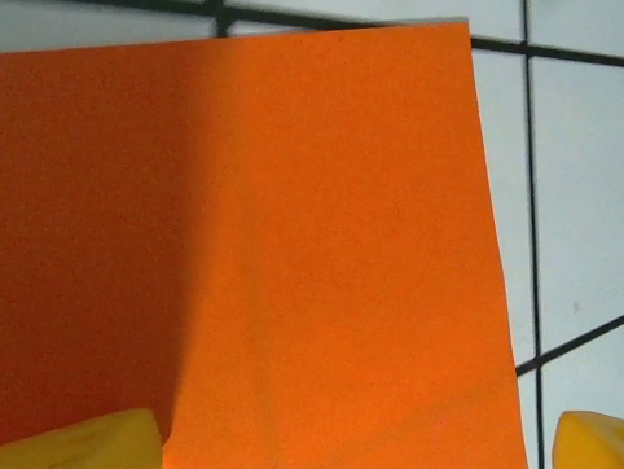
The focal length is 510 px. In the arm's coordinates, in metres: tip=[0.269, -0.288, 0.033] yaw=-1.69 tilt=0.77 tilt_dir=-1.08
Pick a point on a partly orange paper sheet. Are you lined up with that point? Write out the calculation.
Partly orange paper sheet: at (229, 236)
Spot straight below the gripper: (285, 400)
Gap right in the image ≈ -0.012 m
Gap up in the image ≈ 0.036 m
Image right, in the arm's axes = (cos(yaw), sin(yaw)) = (cos(-1.69), sin(-1.69)) = (-0.119, -0.993)
Image up, in the arm's axes = (-sin(yaw), cos(yaw)) = (0.993, -0.119)
Move = gap right · image right + gap up · image up = -0.012 · (-0.119, -0.993) + 0.036 · (0.993, -0.119) = (0.037, 0.008) m
Goal = tip + move = (0.269, -0.288) + (0.037, 0.008) = (0.306, -0.280) m
Distance to move = √(0.037² + 0.008²) = 0.038 m
Lined up (within 0.02 m)? 0.038 ≥ 0.02, so no
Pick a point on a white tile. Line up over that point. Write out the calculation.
White tile: at (598, 115)
Spot straight below the gripper: (285, 400)
Gap right in the image ≈ 0.130 m
Gap up in the image ≈ 0.077 m
Image right, in the arm's axes = (cos(yaw), sin(yaw)) = (cos(-1.69), sin(-1.69)) = (-0.119, -0.993)
Image up, in the arm's axes = (-sin(yaw), cos(yaw)) = (0.993, -0.119)
Move = gap right · image right + gap up · image up = 0.130 · (-0.119, -0.993) + 0.077 · (0.993, -0.119) = (0.061, -0.138) m
Goal = tip + move = (0.269, -0.288) + (0.061, -0.138) = (0.330, -0.426) m
Distance to move = √(0.061² + (-0.138)²) = 0.151 m
Already lined up (within 0.02 m)? 0.151 ≥ 0.02, so no
